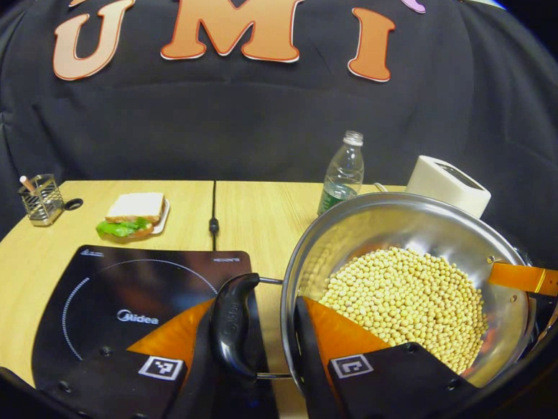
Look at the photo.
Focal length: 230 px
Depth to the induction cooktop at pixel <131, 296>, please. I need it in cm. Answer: 21.4 cm
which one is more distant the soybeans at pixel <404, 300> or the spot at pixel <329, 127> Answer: the spot at pixel <329, 127>
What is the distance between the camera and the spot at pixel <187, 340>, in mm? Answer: 87 mm
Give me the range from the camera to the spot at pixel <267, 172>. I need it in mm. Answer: 669 mm
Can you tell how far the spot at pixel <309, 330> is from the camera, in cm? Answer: 10.0 cm
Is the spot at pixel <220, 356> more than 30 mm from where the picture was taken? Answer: yes
